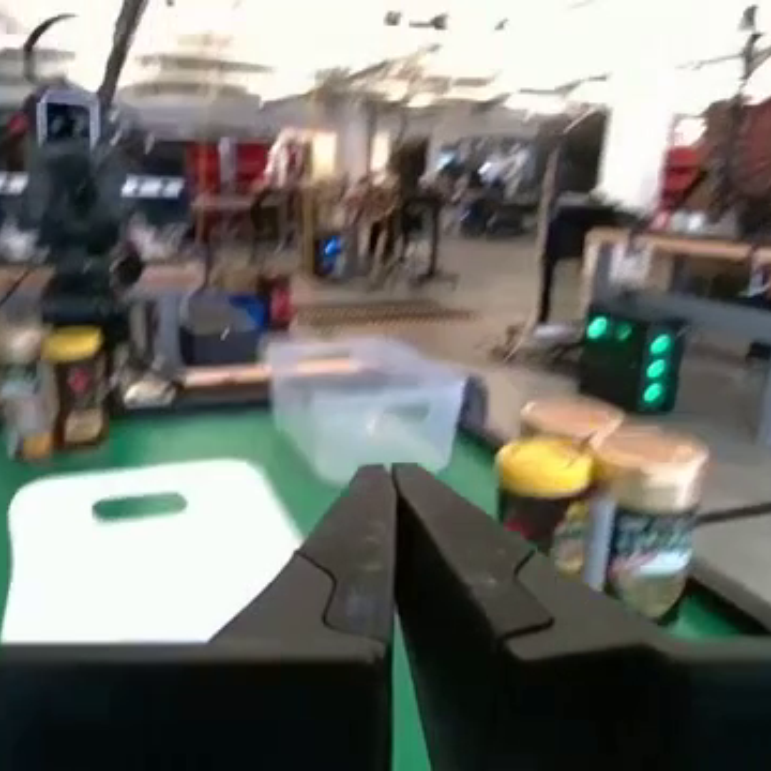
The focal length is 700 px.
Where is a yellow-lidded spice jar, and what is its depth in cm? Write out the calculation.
Position in the image: (540, 463)
Opposite edges: (500, 506), (585, 506)
Span in pixels = 585 − 500 = 85 px
True span ≈ 4.4 cm
Distance from the camera = focal length × true span ÷ span in pixels = 700 × 4.4 ÷ 85 = 36.2 cm
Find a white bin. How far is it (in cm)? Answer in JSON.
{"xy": [365, 397], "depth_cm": 56.9}
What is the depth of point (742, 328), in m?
3.06
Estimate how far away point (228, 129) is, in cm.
518.4
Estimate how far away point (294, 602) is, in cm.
6.3
